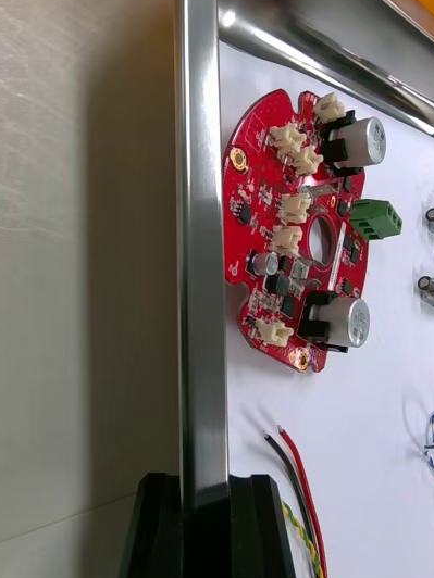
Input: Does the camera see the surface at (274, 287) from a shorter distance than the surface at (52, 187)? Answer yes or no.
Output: No.
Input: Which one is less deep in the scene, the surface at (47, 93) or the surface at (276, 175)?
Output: surface at (47, 93)
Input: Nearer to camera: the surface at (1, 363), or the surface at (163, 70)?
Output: surface at (1, 363)
